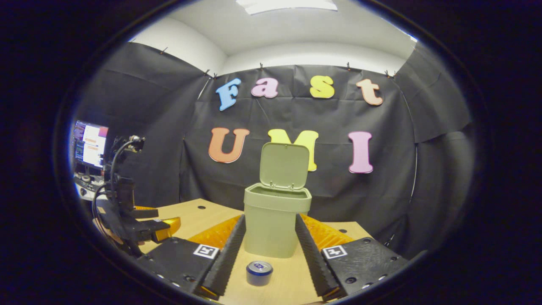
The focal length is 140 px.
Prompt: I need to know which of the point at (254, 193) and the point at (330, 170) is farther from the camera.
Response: point at (330, 170)

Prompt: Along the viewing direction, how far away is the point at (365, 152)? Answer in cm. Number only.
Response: 70.9

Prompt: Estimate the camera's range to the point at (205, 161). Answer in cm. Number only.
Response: 93.8

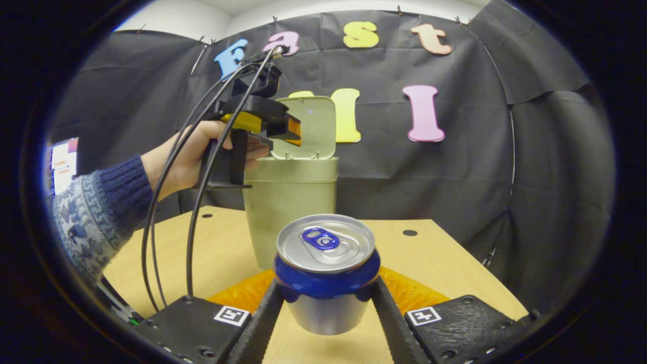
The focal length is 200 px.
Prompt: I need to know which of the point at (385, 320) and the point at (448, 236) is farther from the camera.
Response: point at (448, 236)

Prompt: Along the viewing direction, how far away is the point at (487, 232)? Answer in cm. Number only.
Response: 64.9

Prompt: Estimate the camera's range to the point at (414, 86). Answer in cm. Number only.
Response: 68.6

